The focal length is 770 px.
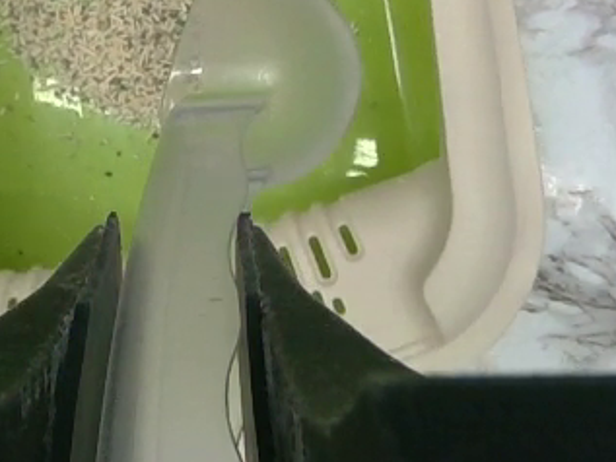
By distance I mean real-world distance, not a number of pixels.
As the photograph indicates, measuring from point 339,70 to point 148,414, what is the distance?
0.101m

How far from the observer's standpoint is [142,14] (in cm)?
36.1

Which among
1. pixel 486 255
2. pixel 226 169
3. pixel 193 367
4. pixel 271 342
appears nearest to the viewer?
pixel 271 342

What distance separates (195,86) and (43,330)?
0.096 m

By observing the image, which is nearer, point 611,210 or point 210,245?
point 210,245

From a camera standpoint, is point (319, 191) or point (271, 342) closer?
point (271, 342)

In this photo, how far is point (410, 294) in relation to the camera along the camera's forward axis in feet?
0.916

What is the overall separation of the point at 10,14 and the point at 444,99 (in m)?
0.230

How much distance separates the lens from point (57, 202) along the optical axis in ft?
1.217

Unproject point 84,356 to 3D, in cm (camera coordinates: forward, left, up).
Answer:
(9.8, 2.9, -1.6)

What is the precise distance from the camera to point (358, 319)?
28.3 cm

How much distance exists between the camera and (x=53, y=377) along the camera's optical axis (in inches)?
3.19

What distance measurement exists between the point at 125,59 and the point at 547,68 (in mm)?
203

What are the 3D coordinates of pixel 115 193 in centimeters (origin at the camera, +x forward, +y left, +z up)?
(37.1, 9.6, 1.9)

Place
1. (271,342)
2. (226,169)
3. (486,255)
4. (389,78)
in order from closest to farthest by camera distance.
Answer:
1. (271,342)
2. (226,169)
3. (486,255)
4. (389,78)

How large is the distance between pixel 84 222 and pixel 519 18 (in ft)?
0.762

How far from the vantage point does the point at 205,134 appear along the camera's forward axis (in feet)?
0.539

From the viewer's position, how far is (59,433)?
3.25 inches

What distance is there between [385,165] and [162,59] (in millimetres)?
120

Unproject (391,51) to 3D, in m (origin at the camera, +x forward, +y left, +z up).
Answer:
(0.358, -0.039, 0.084)

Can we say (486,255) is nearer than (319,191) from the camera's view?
Yes

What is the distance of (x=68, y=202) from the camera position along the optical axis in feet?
1.217

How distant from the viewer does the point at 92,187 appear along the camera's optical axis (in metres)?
0.371
